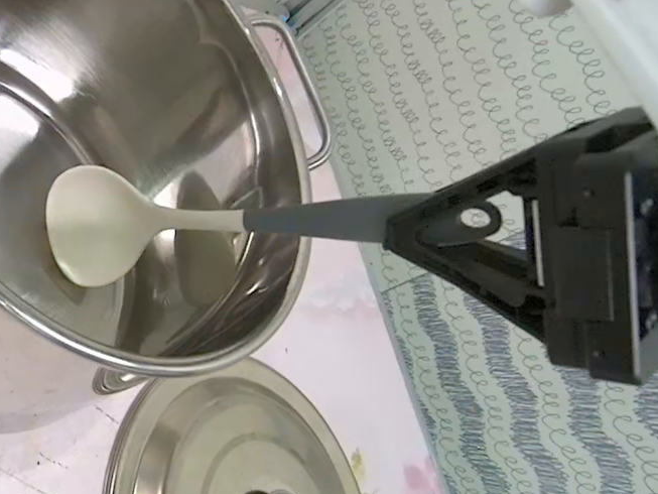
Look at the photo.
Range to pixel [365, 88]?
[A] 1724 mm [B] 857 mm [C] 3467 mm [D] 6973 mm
B
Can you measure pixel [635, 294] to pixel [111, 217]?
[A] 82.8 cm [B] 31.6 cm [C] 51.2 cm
B
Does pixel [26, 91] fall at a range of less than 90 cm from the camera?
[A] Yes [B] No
A
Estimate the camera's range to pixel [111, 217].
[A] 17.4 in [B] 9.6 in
A
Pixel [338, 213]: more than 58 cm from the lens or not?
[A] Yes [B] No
B
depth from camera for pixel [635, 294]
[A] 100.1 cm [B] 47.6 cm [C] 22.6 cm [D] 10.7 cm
C
